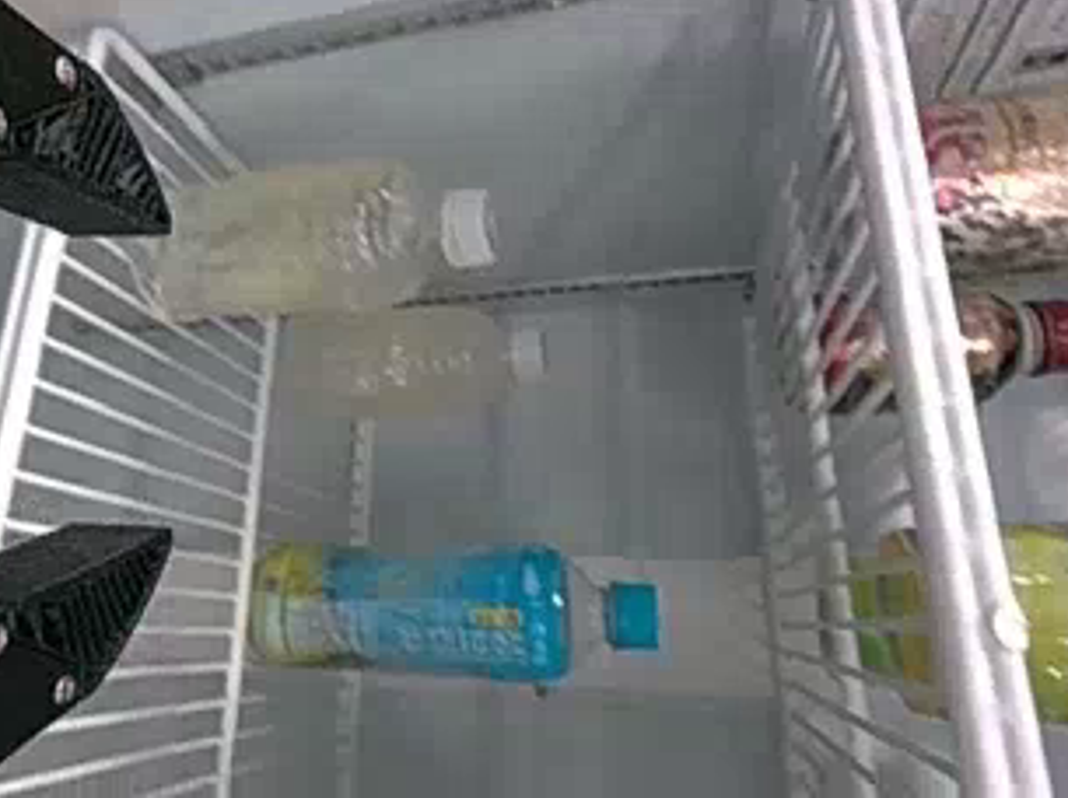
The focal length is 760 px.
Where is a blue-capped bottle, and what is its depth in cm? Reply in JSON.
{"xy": [498, 614], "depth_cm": 34.9}
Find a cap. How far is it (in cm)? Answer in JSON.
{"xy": [467, 218], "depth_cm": 29.5}
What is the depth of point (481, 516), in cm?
55.2
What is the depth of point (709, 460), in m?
0.519
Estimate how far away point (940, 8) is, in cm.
29.8
